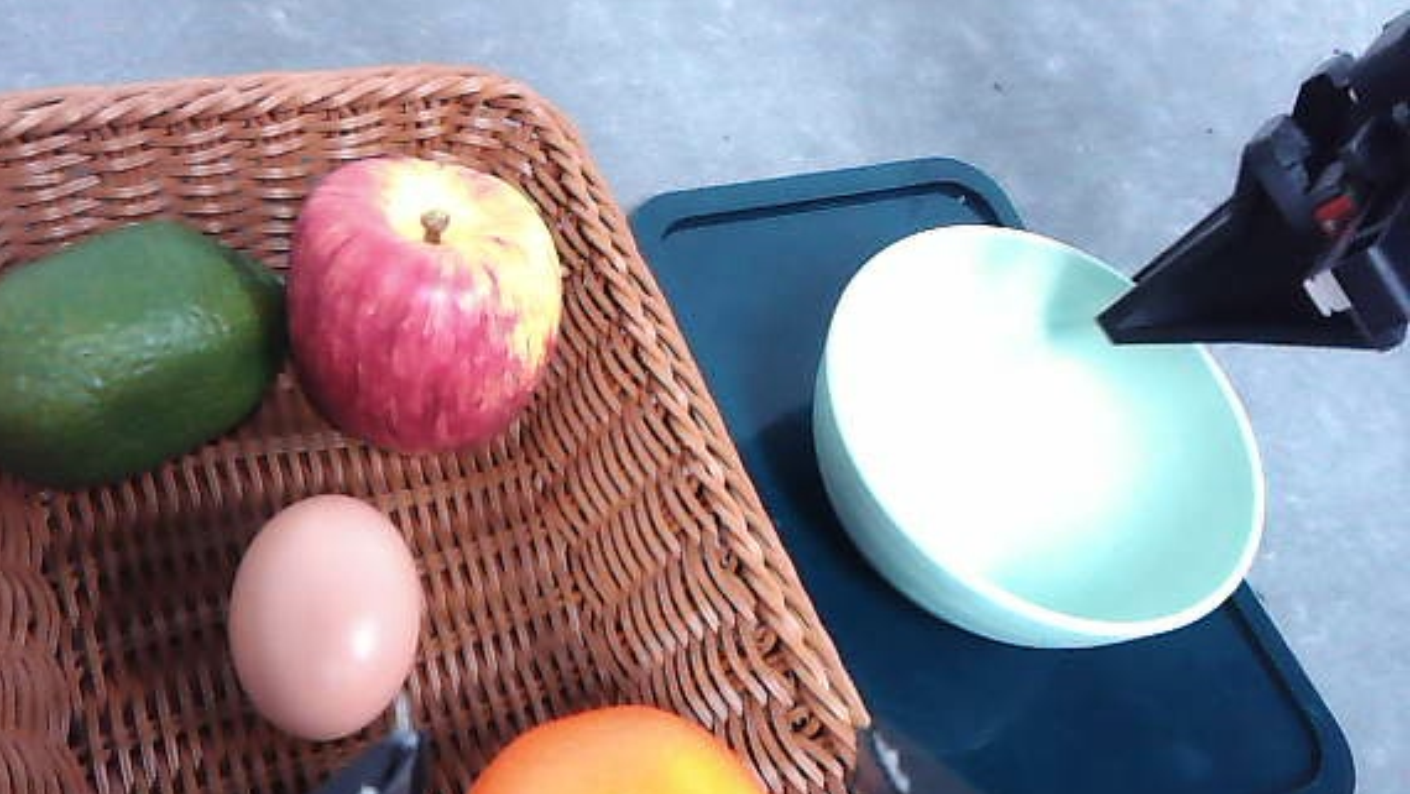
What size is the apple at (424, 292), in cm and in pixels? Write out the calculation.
Real span ≈ 7.5 cm
Edge pixels: (424, 162), (424, 451)
Apparent span = 451 − 162 = 289 px
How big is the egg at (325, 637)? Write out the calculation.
Real span ≈ 5.7 cm
Edge pixels: (325, 495), (325, 738)
Apparent span = 738 − 495 = 243 px
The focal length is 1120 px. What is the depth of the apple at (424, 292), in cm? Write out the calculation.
Distance = focal length × real span / apparent span = 1120 × 7.5 / 289 = 29.1 cm
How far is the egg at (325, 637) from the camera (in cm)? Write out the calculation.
Distance = focal length × real span / apparent span = 1120 × 5.7 / 243 = 26.3 cm
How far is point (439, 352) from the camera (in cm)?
27.2
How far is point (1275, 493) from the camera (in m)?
0.42
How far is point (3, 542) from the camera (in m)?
0.27
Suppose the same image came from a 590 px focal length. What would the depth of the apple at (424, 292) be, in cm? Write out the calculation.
Distance = focal length × real span / apparent span = 590 × 7.5 / 289 = 15.3 cm
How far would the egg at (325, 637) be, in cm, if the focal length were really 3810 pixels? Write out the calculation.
Distance = focal length × real span / apparent span = 3810 × 5.7 / 243 = 89.4 cm
